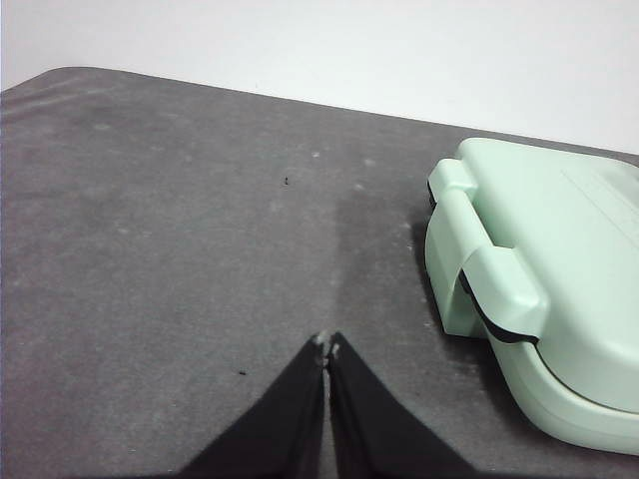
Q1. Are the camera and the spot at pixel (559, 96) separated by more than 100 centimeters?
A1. nope

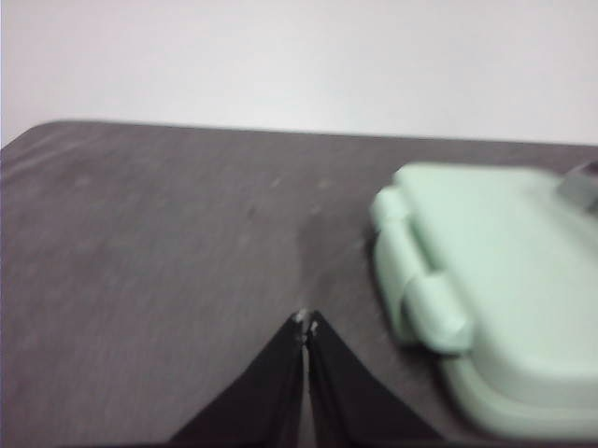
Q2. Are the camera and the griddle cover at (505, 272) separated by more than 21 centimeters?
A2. yep

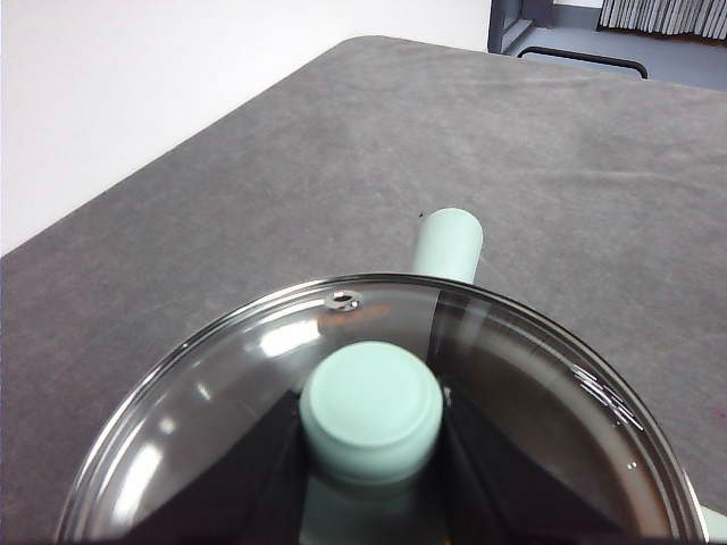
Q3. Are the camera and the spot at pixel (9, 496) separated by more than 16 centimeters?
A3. yep

